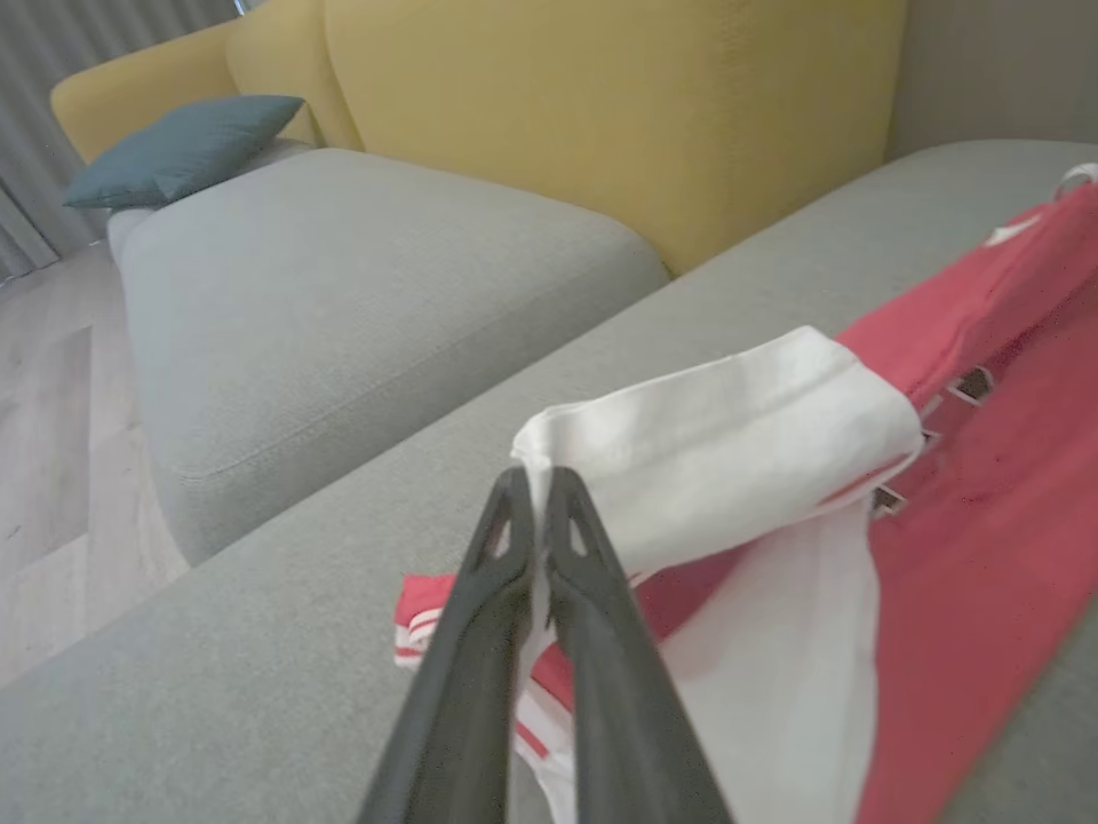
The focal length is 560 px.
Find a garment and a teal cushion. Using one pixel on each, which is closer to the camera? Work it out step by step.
Garment: at (1005, 516), depth ≈ 20.4 cm
Teal cushion: at (182, 142), depth ≈ 128.3 cm
Compare the depths: 20.4 < 128.3
Closer: garment
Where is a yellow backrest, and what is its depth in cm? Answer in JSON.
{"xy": [605, 104], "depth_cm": 62.0}
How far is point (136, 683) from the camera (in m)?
0.27
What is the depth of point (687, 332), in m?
0.37
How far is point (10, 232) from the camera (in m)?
2.56
